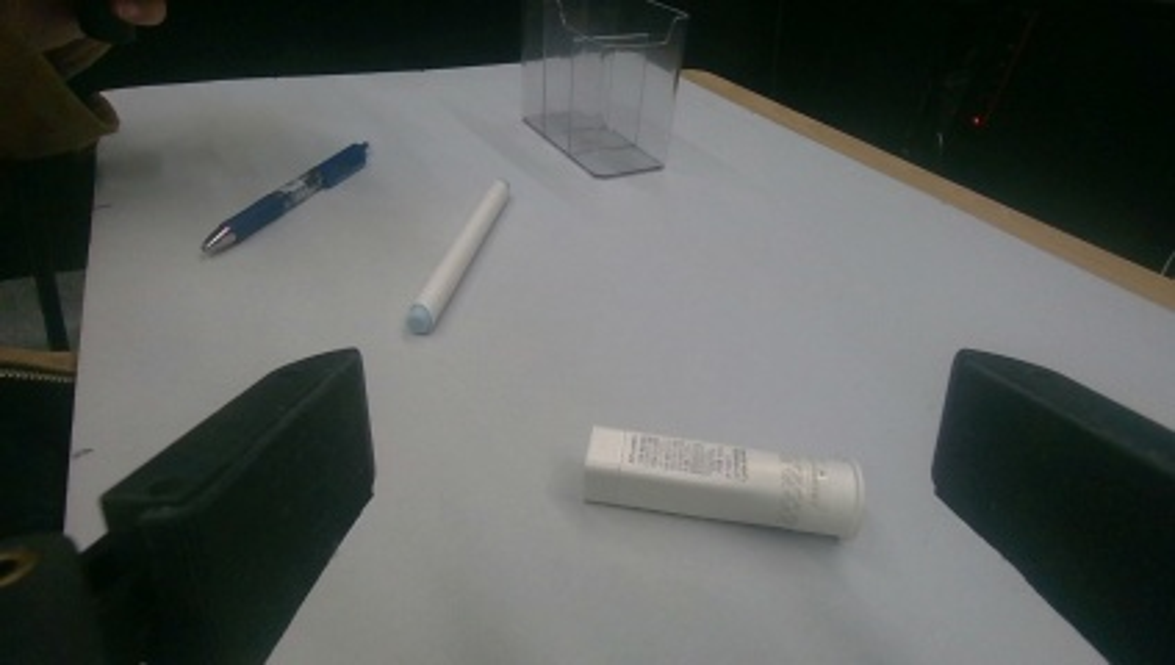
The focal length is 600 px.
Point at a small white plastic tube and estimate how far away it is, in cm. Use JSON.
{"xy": [716, 480], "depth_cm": 19.1}
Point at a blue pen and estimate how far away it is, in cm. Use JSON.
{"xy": [331, 173], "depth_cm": 37.4}
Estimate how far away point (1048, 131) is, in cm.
161.4
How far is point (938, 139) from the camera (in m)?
1.77
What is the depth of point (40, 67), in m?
0.33
